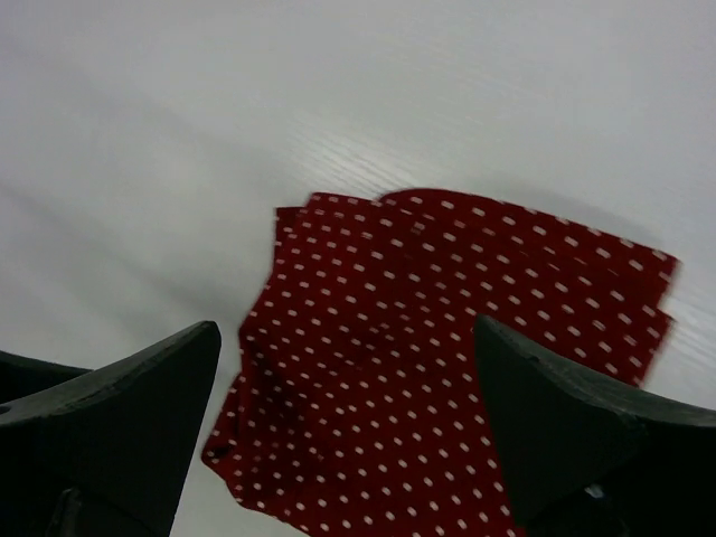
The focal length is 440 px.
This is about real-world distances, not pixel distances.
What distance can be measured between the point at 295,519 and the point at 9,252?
352 mm

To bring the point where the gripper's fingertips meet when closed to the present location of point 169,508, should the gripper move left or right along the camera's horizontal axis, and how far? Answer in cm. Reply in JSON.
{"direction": "left", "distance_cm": 4.3}

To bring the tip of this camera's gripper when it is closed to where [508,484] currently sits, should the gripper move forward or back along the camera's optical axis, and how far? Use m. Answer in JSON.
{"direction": "back", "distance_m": 0.032}

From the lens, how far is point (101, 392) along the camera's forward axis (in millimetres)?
86

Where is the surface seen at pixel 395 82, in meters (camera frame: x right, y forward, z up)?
(0.023, 0.290, 0.125)

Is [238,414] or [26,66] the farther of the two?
[26,66]

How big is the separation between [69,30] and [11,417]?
422mm

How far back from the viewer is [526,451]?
0.103m

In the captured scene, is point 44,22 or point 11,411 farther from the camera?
point 44,22

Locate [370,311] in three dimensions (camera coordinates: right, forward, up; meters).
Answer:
(0.007, 0.279, -0.025)

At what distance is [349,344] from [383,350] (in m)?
0.022

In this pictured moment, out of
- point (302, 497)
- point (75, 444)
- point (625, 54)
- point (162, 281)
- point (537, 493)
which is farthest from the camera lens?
point (162, 281)

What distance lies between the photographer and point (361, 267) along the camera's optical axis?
27.8cm

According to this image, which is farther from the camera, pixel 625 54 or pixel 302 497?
pixel 302 497

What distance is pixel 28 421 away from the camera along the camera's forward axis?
6.8 cm

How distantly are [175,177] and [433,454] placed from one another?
275 millimetres

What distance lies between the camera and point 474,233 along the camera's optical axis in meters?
0.262

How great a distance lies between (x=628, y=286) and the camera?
23.7 cm

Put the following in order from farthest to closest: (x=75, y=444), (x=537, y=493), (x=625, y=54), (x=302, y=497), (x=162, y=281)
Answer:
(x=162, y=281), (x=302, y=497), (x=625, y=54), (x=537, y=493), (x=75, y=444)

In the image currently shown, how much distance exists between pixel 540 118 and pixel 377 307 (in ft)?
0.496

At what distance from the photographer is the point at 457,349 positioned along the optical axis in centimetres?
26.6

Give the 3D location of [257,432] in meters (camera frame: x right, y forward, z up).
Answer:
(-0.069, 0.298, -0.109)

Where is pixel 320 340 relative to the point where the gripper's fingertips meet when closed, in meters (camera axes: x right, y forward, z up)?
(-0.021, 0.141, -0.026)

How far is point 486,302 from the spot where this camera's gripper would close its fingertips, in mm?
136

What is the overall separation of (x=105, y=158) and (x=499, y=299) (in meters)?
0.330

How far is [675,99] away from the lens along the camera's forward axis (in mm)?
243

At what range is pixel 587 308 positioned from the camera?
0.242 metres
